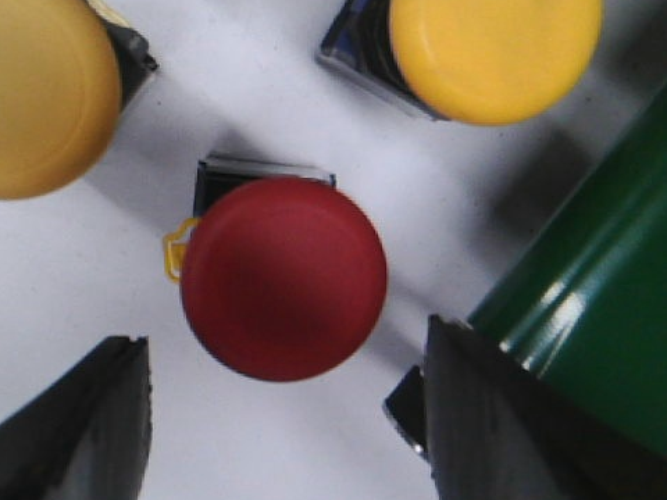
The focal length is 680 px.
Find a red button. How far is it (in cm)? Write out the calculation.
Position in the image: (282, 279)
Edges: (181, 279), (385, 279)
Size in pixels = 385 - 181 = 204 px
Real size ~ 3.8 cm
Depth = focal length * real size / size in pixels = 680 * 3.8 / 204 = 12.7 cm
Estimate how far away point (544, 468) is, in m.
0.074
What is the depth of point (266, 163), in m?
0.195
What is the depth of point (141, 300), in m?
0.200
